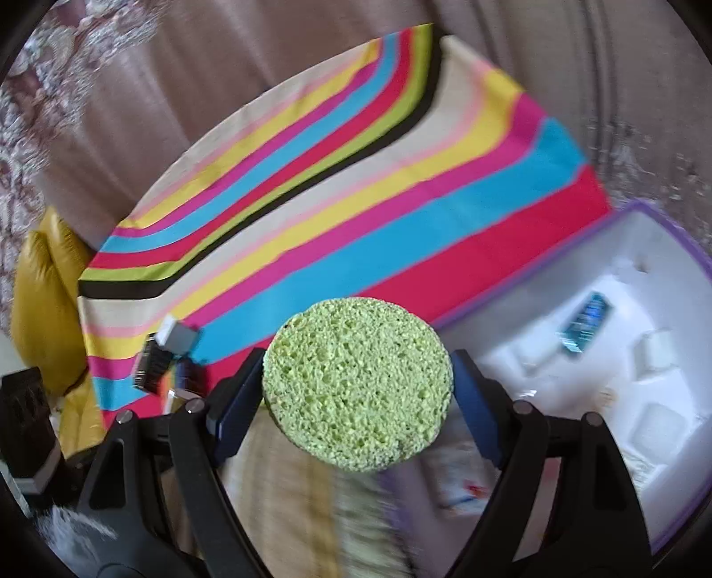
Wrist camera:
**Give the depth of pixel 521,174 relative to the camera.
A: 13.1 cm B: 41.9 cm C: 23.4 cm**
C

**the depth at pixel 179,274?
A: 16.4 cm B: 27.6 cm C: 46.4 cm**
C

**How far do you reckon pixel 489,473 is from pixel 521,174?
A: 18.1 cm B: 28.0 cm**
B

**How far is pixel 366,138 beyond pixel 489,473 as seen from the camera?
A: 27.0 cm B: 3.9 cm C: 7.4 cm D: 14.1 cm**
A

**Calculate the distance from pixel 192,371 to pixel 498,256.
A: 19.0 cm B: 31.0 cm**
B

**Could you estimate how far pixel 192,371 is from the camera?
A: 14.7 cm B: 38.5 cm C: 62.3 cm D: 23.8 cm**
D

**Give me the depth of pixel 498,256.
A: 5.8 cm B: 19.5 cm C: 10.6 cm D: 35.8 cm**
B

